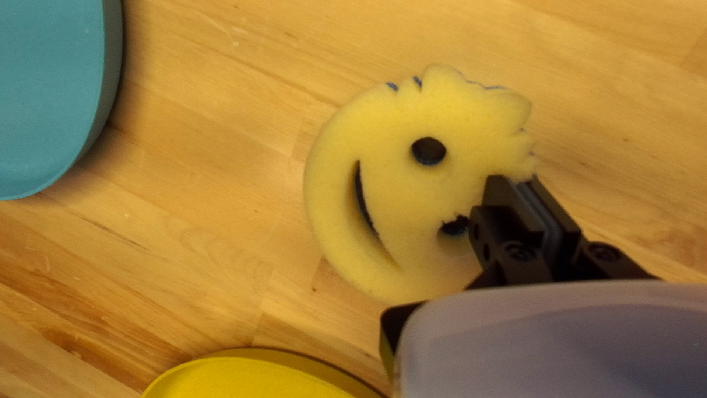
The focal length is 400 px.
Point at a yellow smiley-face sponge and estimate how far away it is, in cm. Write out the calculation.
Position in the image: (413, 199)
Endpoints: (354, 287), (466, 78)
Size in pixels = sqrt((466 - 354)^2 + (287 - 78)^2) = 237 px
True size ≈ 10.2 cm
Distance = focal length * true size / size in pixels = 400 * 10.2 / 237 = 17.2 cm
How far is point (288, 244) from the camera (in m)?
0.23
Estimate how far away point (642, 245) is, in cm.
18.1
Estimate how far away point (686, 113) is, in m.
0.16
